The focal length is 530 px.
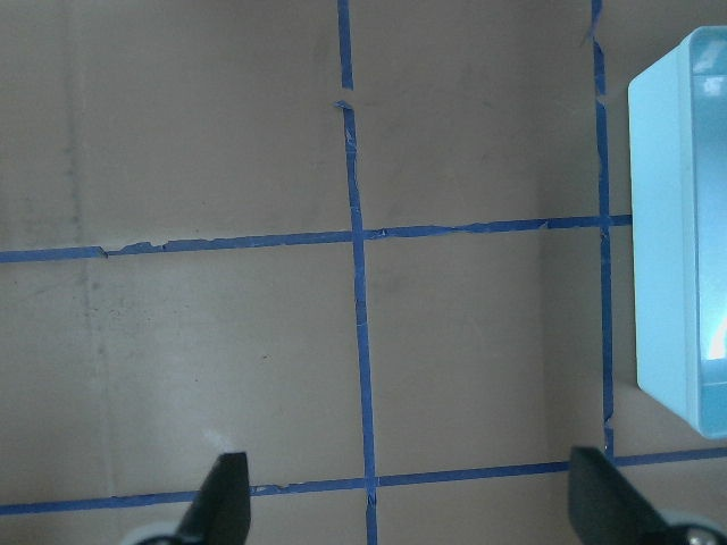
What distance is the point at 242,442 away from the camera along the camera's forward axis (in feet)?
1.65

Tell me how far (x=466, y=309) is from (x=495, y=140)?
0.16m

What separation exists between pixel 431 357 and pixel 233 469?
0.39 m

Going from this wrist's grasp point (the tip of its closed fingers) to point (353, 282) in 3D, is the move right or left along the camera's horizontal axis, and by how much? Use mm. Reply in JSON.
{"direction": "left", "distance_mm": 26}

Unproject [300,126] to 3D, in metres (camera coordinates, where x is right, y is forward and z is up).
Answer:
(-0.064, 0.482, 0.131)

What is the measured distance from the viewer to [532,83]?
49.0 cm

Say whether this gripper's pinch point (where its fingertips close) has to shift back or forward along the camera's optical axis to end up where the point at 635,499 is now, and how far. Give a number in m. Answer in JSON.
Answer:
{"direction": "back", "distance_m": 0.044}

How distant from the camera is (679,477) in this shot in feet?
1.74

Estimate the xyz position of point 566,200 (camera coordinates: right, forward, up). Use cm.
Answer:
(18.7, 50.1, 6.5)

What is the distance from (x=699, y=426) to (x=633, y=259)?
165 mm

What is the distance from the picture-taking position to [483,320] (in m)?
0.51

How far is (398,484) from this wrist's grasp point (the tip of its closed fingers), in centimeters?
38.6

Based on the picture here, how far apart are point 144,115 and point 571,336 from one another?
452 millimetres

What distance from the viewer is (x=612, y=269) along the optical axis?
1.668 ft

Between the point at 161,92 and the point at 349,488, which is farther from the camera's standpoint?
the point at 349,488

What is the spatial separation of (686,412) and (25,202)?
1.977 ft

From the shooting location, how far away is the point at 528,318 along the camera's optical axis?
1.667 feet

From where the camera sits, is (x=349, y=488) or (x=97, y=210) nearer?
(x=97, y=210)

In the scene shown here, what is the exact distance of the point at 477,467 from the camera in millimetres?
517

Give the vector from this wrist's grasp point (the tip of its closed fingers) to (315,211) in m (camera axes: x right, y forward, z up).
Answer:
(-0.062, 0.330, 0.113)

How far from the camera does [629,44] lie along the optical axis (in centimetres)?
49.2

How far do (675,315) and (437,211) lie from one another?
0.22 meters

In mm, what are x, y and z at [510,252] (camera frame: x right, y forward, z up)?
(134, 502, 16)

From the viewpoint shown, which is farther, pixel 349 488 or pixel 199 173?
pixel 349 488

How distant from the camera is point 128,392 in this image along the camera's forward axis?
49.4 centimetres
